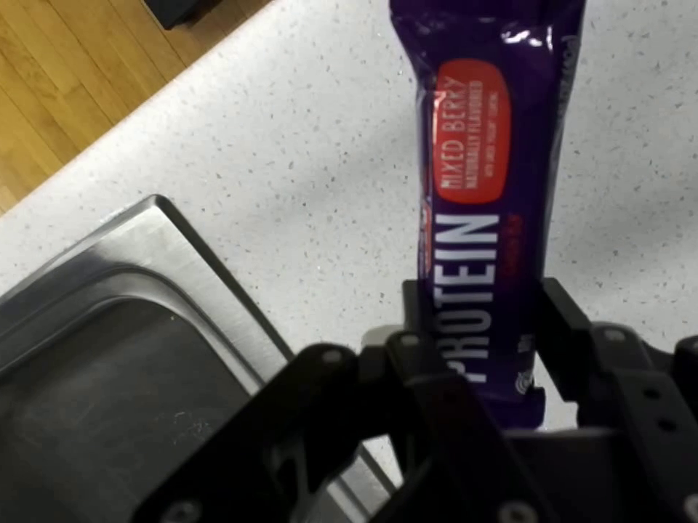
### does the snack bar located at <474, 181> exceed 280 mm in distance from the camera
no

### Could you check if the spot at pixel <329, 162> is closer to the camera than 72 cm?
yes

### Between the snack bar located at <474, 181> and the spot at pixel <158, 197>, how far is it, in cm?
24.0

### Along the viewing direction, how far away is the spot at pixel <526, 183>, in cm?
13.5

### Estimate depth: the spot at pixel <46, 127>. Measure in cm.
131.0

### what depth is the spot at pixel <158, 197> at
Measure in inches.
12.8

